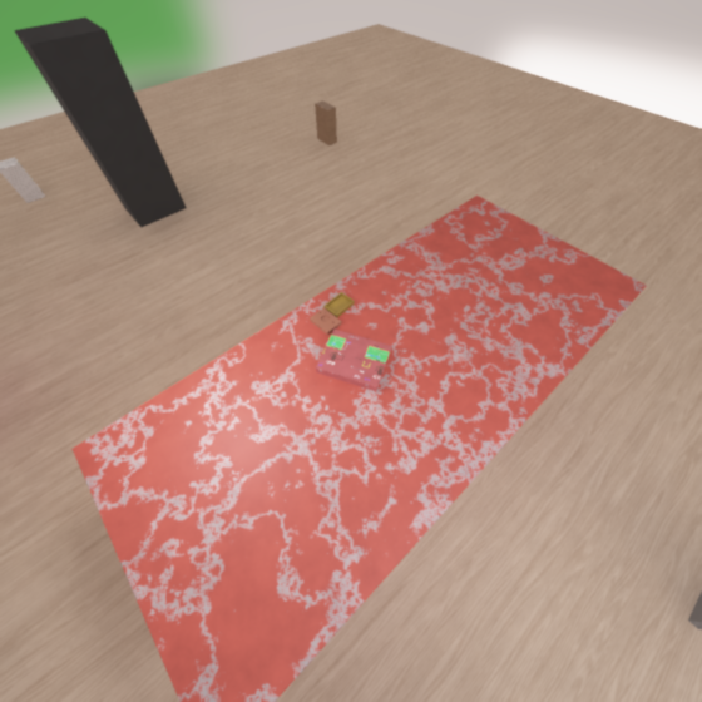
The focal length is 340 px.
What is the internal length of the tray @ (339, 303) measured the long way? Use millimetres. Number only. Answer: 80
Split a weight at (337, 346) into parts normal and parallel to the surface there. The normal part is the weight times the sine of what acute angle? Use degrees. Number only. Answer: 90
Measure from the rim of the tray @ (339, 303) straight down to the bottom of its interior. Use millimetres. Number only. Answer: 14
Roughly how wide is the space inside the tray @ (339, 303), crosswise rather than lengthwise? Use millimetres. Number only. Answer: 54
